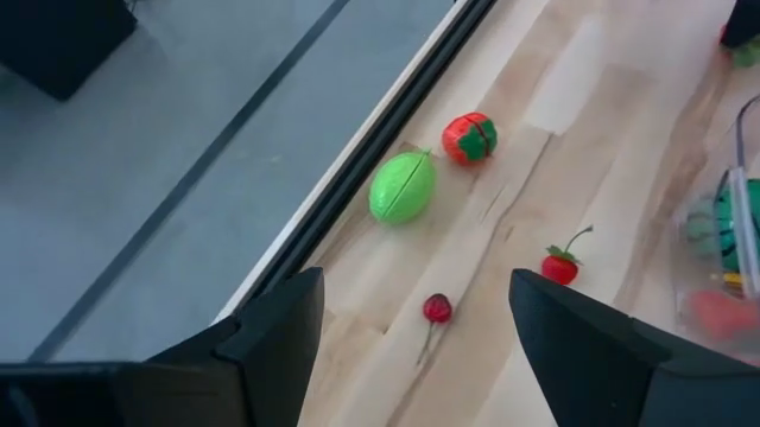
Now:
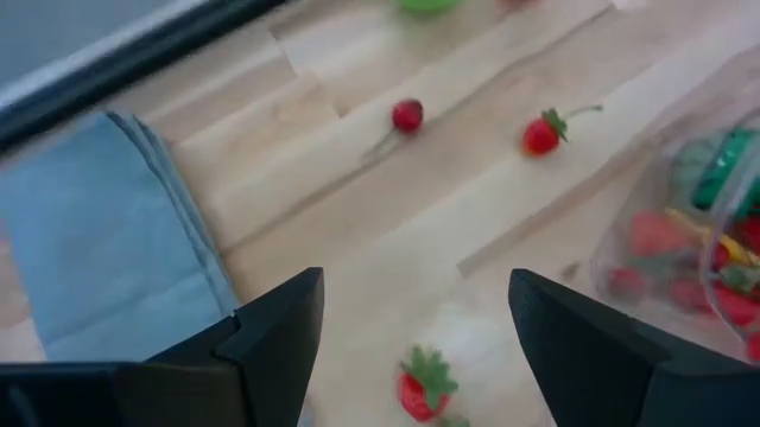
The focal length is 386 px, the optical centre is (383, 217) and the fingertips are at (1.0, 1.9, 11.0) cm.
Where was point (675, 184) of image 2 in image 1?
[702, 257]
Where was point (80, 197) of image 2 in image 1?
out of view
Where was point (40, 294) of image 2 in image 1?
out of view
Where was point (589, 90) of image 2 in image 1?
[574, 210]
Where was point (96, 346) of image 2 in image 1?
out of view
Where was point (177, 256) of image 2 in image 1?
out of view
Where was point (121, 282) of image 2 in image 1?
out of view
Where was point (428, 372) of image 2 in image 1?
out of view
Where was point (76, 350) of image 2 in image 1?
out of view
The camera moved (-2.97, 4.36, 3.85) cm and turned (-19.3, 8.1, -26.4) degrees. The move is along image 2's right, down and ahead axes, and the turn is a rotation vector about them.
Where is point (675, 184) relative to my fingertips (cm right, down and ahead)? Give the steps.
Same point in image 1: (702, 257)
Lens distortion: small
With the camera's turn undone = (702, 257) rotated by (19.3, -8.1, 26.4) degrees = (596, 243)
Parallax in x = 596 - 675 = -79 px
Pixels from centre = 596 - 383 = 213 px
Depth = (focal length * move right - pixels from centre * move ahead) / parallax = (386 * (-2.97) - 213 * 3.85) / (-79) = (-1146.42 - 820.05) / (-79) = -1966.47 / (-79) = 24.9 cm
Right of the camera: about 19.1 cm
Down from the camera: about -2.1 cm
From the fingertips = (right, down, depth) - fingertips = (19.1, -2.1, 24.9) - (1.0, 1.9, 11.0) = (18.1, -4.0, 13.9) cm
Between the fingers? no
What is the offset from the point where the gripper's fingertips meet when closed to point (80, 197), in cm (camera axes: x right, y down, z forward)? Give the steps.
Same point in image 1: out of view, so can't triangulate
Depth: about 24.2 cm
Right of the camera: about -19.3 cm
Down from the camera: about -1.3 cm
From the fingertips = (right, down, depth) - fingertips = (-19.3, -1.3, 24.2) - (1.0, 1.9, 11.0) = (-20.3, -3.2, 13.2) cm
Between the fingers? no
